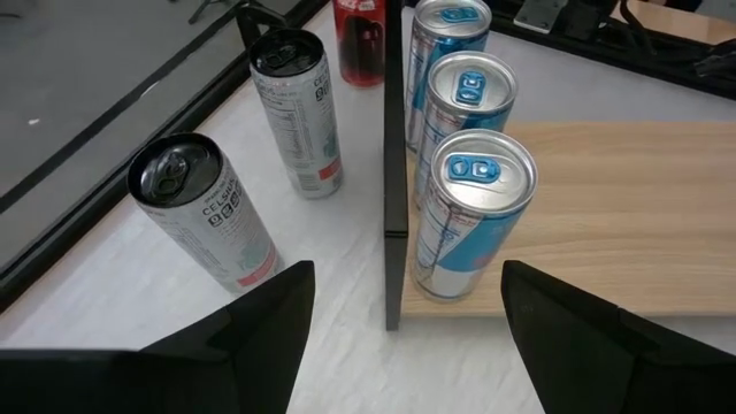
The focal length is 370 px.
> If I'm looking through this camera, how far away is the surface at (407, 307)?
279 mm
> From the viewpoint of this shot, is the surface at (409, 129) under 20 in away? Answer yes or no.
yes
